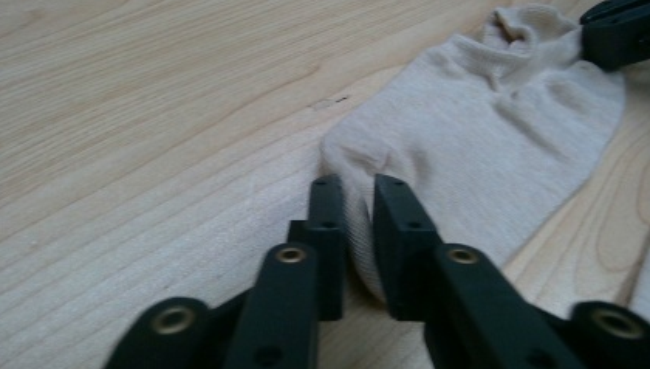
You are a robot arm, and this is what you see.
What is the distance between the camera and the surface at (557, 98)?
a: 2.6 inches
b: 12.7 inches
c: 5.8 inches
c: 5.8 inches
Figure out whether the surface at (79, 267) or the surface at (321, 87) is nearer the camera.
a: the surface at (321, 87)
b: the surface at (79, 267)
b: the surface at (79, 267)
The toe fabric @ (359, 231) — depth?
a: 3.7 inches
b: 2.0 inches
a: 3.7 inches
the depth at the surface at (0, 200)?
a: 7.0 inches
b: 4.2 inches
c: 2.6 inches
b: 4.2 inches
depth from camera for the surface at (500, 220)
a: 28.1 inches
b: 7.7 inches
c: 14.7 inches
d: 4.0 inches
d: 4.0 inches
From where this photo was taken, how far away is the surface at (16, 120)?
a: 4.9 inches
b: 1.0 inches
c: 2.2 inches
a: 4.9 inches
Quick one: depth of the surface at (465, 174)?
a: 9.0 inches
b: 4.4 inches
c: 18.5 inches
b: 4.4 inches
